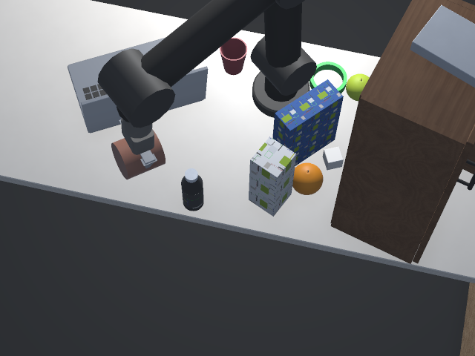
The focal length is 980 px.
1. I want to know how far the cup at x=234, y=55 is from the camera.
250cm
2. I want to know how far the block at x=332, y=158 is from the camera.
235cm
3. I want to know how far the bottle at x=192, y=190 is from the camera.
223cm
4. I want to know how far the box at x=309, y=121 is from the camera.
222cm
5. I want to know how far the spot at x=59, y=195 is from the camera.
315cm
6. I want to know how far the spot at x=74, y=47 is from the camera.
253cm
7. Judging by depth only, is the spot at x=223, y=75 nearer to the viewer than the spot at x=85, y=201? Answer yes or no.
yes
